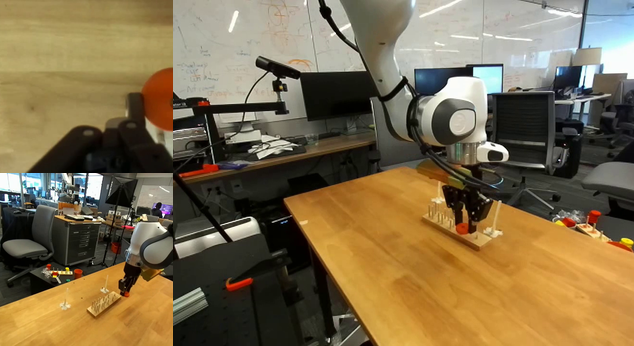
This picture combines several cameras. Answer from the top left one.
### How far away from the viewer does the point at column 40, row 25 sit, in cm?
21.8 cm

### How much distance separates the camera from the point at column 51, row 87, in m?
0.236 m

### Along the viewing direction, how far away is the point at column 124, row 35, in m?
0.212 m

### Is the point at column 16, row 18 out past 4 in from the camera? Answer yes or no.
yes

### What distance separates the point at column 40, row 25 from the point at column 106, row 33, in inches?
2.0 in

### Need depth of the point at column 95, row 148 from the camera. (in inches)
4.5 in

